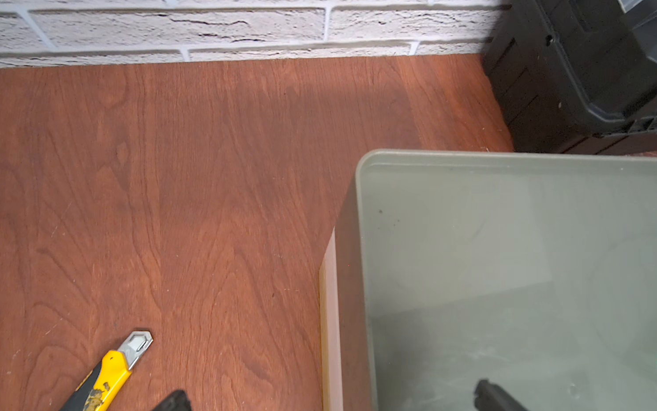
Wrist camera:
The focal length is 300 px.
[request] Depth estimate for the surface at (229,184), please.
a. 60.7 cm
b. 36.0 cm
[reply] b.
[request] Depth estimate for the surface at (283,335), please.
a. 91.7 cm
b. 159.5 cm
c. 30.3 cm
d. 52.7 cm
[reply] c.
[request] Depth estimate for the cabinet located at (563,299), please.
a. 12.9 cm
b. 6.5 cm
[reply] a.
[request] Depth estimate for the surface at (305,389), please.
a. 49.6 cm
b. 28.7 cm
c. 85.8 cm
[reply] b.
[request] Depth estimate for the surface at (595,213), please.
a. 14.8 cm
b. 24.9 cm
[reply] a.
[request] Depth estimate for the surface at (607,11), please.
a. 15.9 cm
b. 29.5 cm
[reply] b.
